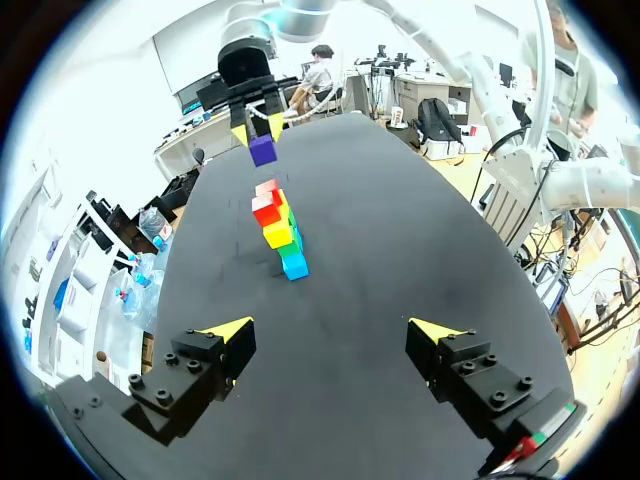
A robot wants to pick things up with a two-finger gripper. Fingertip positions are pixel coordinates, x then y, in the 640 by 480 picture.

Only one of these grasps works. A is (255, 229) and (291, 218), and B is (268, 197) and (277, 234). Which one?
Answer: A

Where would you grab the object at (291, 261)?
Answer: [[246, 233], [299, 211]]

